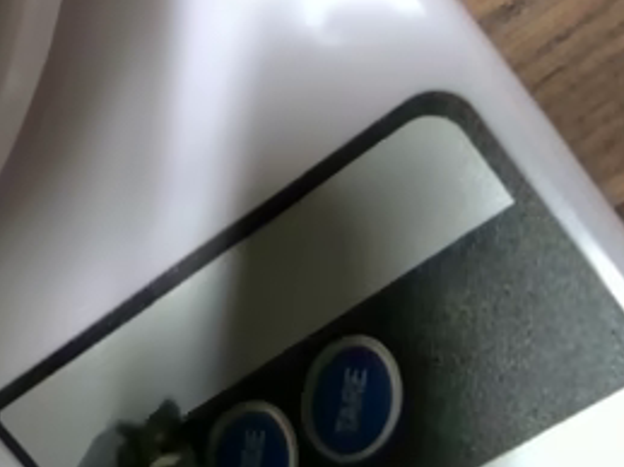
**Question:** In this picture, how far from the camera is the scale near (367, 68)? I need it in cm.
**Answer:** 8.3

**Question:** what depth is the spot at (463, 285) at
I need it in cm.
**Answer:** 8.9

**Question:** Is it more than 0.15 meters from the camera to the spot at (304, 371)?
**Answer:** no

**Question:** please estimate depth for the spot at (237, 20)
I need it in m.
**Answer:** 0.083

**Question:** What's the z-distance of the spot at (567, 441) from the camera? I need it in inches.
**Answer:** 3.7

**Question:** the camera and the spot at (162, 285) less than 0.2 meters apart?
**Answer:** yes

